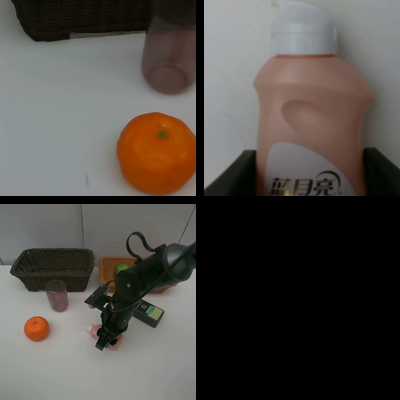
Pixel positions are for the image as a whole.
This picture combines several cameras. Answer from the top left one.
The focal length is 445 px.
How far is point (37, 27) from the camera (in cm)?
52.9
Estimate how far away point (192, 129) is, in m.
0.470
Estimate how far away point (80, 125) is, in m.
0.475
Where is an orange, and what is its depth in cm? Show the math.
Pixel: (158, 154)
Endpoints: (127, 124), (185, 182)
Span in pixels = sqrt((185 - 127)^2 + (182 - 124)^2) = 82 px
Real span: about 7.4 cm
Depth = focal length * real span / span in pixels = 445 * 7.4 / 82 = 40.2 cm
